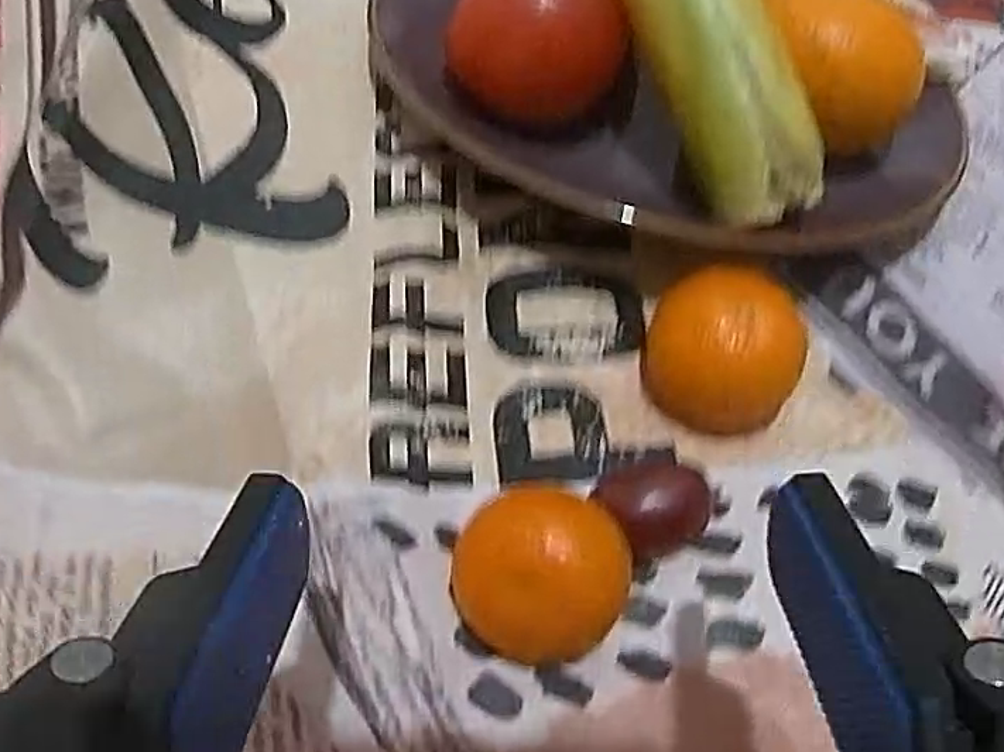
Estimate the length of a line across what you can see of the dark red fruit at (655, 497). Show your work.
True size: about 2.1 cm
Edges: (632, 461), (686, 544)
Apparent size = sqrt((686 - 632)^2 + (544 - 461)^2) = 99 px
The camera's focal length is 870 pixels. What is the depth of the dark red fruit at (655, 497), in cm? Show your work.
Depth = focal length * true size / apparent size = 870 * 2.1 / 99 = 18.5 cm
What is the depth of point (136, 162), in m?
0.221
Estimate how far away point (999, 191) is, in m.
0.269
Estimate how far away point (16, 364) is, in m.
0.178
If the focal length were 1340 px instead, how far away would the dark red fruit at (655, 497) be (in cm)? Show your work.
Depth = focal length * true size / apparent size = 1340 * 2.1 / 99 = 28.4 cm
